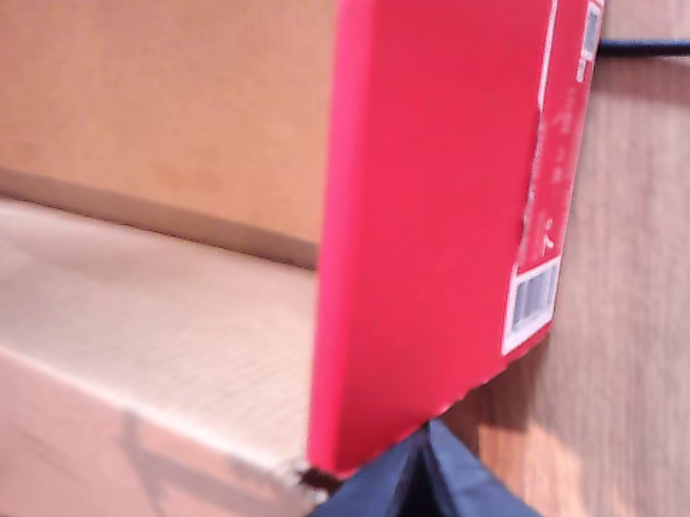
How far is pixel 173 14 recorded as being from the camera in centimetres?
25.4

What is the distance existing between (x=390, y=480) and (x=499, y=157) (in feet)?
0.218

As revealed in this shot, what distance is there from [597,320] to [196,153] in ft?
0.525

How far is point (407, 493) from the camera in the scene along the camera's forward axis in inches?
3.98

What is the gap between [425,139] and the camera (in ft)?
0.340

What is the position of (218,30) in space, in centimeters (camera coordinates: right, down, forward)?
(-4.5, -8.2, 24.2)

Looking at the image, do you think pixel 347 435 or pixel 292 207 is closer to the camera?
pixel 347 435

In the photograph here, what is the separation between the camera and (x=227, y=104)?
0.798 ft

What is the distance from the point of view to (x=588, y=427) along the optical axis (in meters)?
0.188

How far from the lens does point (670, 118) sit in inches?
6.69

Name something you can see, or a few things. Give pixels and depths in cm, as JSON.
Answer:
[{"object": "red shoebox", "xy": [432, 200], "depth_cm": 10.9}]

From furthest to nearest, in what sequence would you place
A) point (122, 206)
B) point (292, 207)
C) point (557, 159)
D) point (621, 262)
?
1. point (122, 206)
2. point (292, 207)
3. point (621, 262)
4. point (557, 159)

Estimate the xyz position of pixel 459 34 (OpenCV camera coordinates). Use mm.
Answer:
(19, -37, 106)

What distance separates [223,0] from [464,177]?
0.159 meters

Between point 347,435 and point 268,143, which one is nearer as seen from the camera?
point 347,435

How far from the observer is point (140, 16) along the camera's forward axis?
264 mm

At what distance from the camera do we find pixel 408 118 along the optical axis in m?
0.099

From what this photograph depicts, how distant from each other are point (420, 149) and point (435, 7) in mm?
21
